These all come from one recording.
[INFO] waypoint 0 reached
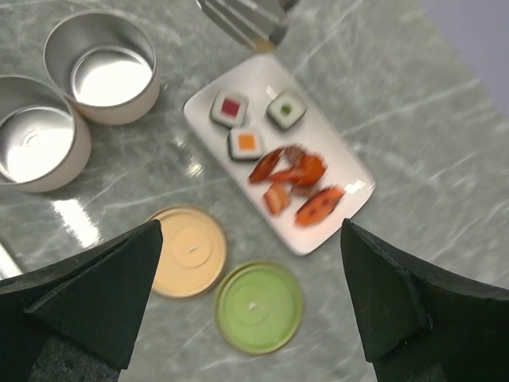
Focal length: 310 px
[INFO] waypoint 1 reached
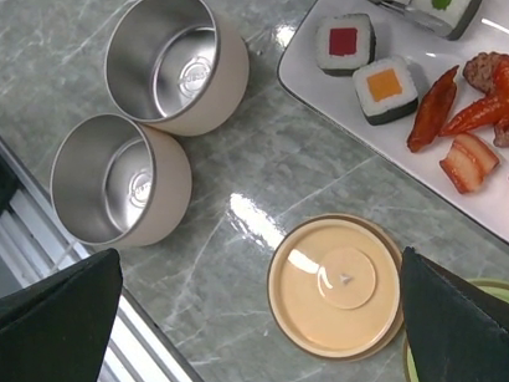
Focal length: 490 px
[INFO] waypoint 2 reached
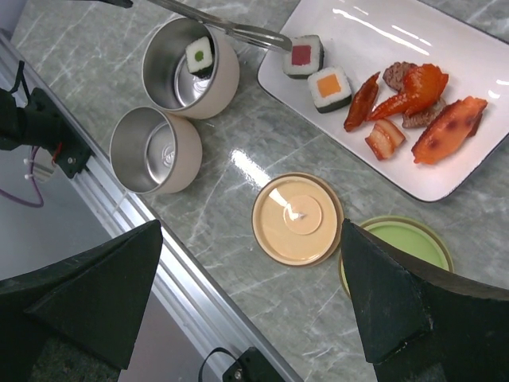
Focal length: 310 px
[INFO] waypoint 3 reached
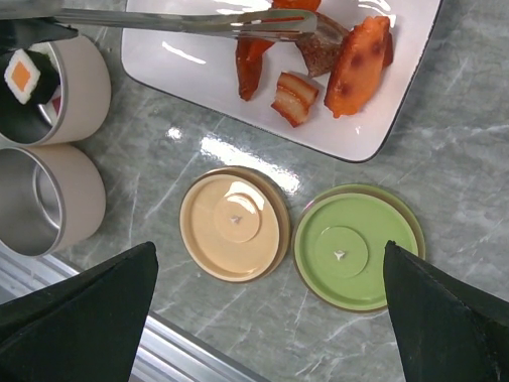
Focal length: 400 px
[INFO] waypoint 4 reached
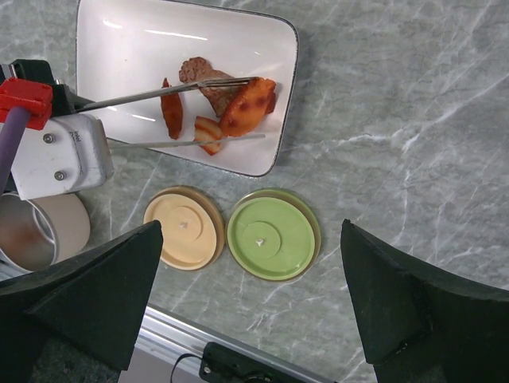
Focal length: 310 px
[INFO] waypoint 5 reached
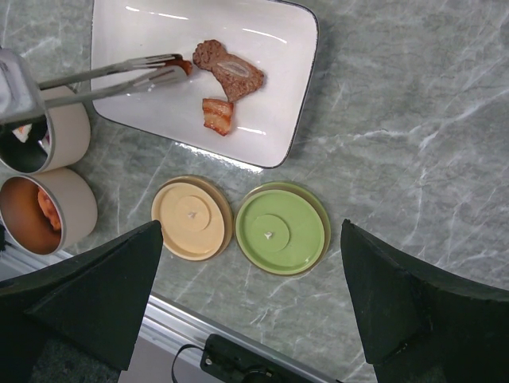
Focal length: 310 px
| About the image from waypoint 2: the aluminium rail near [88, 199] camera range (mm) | 541 |
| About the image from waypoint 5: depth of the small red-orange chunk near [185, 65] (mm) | 333 |
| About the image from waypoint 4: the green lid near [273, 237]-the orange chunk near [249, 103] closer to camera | orange chunk |
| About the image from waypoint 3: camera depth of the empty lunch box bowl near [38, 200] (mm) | 482 |
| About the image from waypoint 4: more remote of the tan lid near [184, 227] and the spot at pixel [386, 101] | tan lid near [184, 227] |
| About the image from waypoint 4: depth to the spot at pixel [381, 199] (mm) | 331 |
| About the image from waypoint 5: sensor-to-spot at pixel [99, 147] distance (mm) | 426 |
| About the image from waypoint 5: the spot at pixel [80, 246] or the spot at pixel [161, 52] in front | spot at pixel [161, 52] |
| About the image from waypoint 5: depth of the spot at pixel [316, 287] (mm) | 382 |
